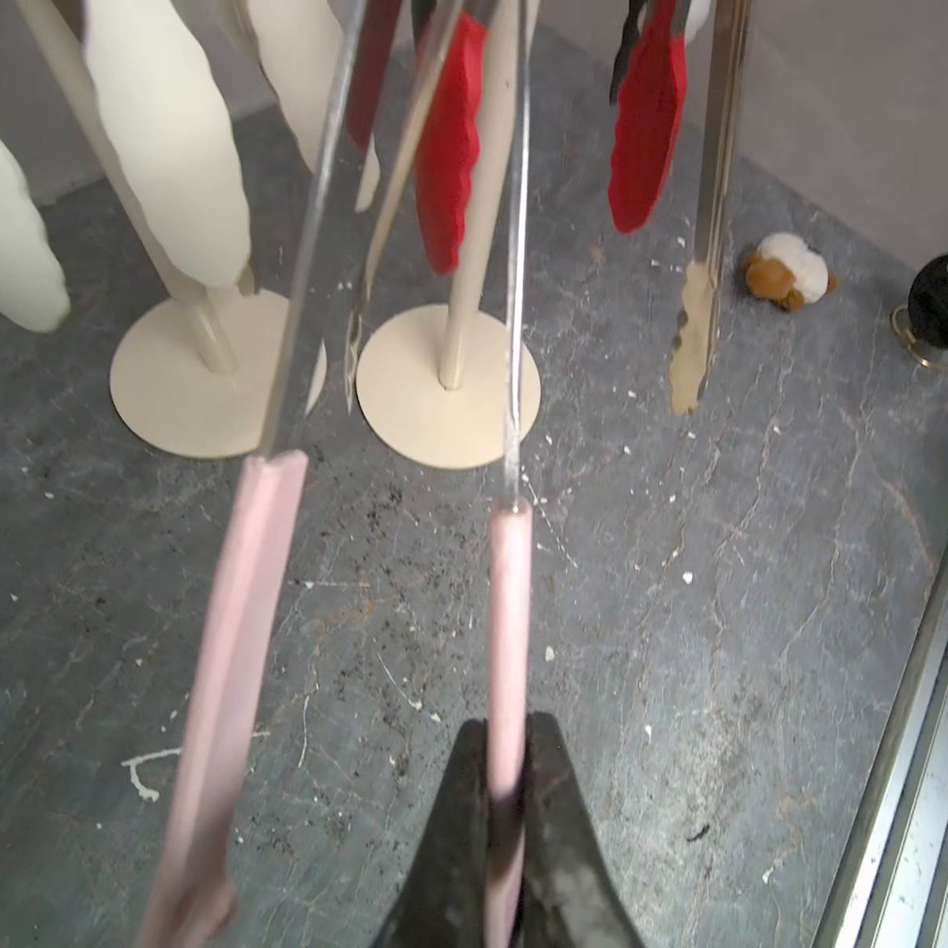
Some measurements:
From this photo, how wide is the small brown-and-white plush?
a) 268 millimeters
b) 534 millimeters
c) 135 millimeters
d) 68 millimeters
d) 68 millimeters

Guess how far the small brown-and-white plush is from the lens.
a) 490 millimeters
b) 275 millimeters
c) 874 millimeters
a) 490 millimeters

